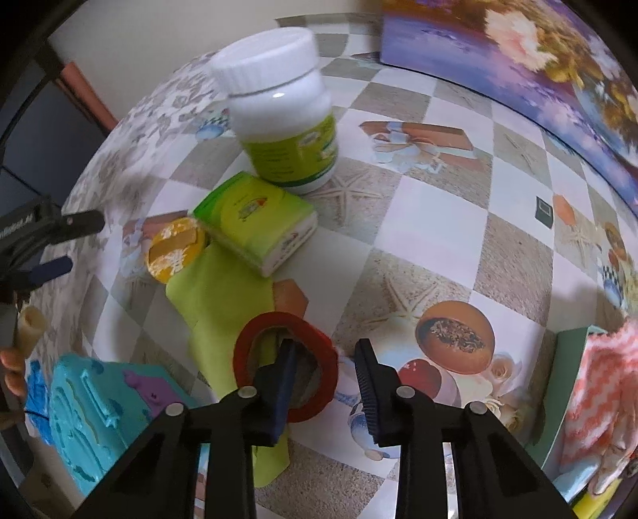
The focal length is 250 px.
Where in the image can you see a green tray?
(570,379)

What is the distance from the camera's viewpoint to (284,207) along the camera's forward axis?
0.128 m

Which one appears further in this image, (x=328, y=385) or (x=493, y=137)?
(x=493, y=137)

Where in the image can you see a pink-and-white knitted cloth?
(598, 379)

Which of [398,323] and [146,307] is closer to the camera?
[398,323]

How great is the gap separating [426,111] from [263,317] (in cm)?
21.7

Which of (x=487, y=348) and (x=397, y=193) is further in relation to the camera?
(x=397, y=193)

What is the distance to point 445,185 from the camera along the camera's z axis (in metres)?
0.146

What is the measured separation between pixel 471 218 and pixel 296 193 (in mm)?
117

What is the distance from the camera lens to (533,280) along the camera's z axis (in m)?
0.120

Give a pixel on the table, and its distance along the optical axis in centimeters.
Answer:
(418,224), 14.2 centimeters

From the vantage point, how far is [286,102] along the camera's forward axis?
0.088 metres

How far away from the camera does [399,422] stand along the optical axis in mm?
67

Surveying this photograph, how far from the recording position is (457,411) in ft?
0.219

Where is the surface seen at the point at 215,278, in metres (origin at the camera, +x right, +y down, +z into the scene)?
(-0.067, -0.002, 0.142)

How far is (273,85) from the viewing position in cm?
7.7

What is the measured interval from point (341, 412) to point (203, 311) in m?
0.101

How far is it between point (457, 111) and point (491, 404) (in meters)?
0.244

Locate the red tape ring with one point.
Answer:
(287, 319)

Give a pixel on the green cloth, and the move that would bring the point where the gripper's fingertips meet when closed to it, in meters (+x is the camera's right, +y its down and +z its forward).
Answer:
(223, 295), offset (-0.062, -0.028, 0.010)

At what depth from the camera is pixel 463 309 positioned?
0.408ft

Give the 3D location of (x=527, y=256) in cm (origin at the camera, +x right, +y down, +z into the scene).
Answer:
(14.0, -1.7, 12.4)
